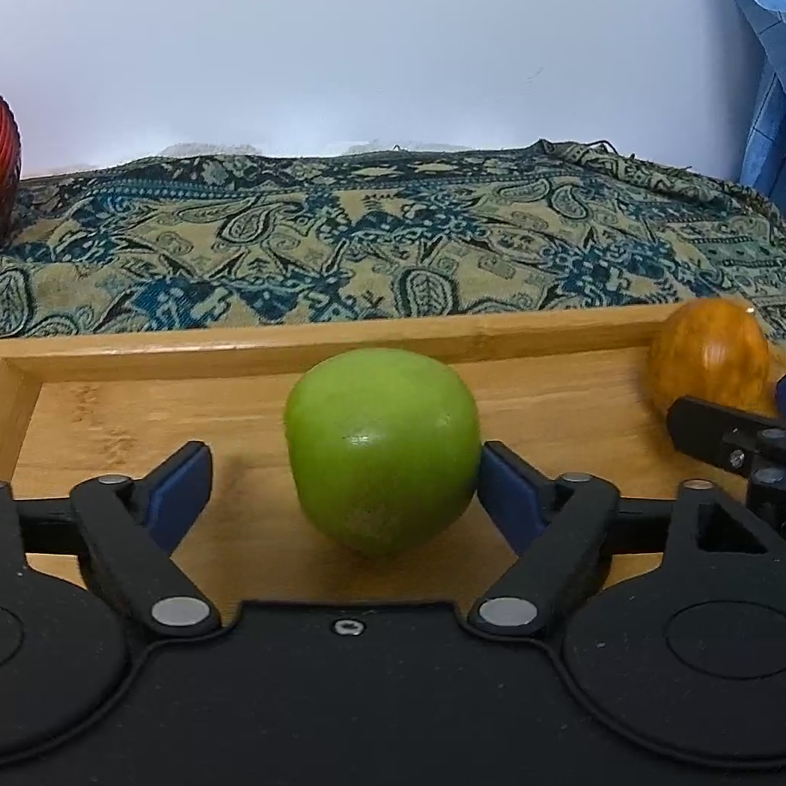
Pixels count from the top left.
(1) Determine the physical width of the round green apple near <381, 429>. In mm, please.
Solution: 49
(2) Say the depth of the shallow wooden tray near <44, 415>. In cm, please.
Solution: 20.2
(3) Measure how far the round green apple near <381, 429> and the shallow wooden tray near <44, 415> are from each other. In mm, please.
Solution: 151
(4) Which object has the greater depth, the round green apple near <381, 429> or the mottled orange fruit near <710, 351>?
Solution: mottled orange fruit
